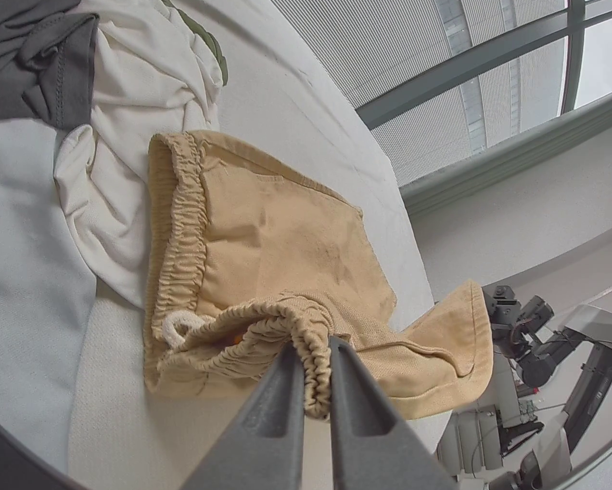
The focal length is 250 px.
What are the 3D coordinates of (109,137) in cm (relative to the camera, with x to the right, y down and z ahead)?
(-12.1, -6.1, 11.8)

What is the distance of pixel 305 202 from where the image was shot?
0.349 metres

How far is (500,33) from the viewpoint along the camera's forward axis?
0.875m

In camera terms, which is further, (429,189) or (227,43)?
(429,189)

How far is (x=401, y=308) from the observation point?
59.7 cm

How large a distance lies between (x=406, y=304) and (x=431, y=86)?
121.4 centimetres

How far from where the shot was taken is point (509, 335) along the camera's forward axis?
1.168 feet

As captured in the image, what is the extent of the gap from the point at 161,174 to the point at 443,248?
215.0cm

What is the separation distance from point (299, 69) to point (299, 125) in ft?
0.958

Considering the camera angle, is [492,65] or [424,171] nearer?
[492,65]

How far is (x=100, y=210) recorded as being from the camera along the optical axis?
0.114 m

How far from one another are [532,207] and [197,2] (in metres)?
2.353

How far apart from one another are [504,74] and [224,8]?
64.50 inches

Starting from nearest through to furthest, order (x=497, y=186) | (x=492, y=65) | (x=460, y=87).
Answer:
1. (x=492, y=65)
2. (x=460, y=87)
3. (x=497, y=186)

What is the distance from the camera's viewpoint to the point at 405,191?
177.9 cm

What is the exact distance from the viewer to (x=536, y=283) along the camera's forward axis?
5.993 feet

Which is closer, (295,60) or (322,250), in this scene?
(322,250)

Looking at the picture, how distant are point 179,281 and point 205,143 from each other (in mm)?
102

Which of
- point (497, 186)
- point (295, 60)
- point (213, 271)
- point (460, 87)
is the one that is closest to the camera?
point (213, 271)

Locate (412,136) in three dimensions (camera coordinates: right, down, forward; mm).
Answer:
(703, -700, 1457)

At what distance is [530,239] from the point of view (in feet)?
4.957

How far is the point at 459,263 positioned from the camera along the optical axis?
180.9 centimetres

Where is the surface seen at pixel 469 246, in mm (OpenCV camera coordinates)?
(1314, 46, 1784)
